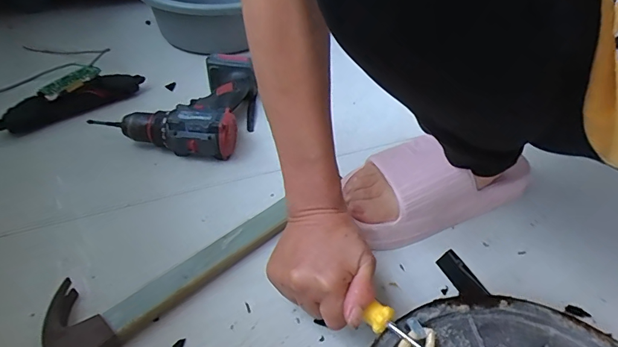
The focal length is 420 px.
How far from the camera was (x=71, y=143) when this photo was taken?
560 millimetres

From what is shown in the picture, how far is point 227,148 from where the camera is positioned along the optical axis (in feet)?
1.777

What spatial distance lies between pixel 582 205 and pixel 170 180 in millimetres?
510

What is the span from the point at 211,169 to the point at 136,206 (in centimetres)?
10.2

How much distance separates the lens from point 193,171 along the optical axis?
0.533 meters

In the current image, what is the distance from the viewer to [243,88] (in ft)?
2.029

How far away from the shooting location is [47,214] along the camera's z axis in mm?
465

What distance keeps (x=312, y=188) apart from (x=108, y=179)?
291 millimetres

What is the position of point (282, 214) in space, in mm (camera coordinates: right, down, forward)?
(-30, 46, 460)

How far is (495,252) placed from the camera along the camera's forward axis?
0.462 metres

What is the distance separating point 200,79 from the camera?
0.730m

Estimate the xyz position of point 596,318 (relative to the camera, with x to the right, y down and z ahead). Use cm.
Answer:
(28.2, 14.2, 40.8)

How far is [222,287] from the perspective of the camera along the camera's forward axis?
1.337 ft

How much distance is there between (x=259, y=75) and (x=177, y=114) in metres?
0.233

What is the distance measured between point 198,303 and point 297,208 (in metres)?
0.134

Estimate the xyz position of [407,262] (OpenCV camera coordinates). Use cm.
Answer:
(10.6, 9.5, 44.7)

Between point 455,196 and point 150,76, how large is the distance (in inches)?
20.05

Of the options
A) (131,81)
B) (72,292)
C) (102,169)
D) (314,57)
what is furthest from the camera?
(131,81)

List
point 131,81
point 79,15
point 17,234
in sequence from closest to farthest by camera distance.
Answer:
point 17,234 < point 131,81 < point 79,15

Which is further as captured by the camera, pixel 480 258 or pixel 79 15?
pixel 79 15

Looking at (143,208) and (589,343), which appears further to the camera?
(143,208)

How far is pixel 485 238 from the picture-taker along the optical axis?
47.2cm
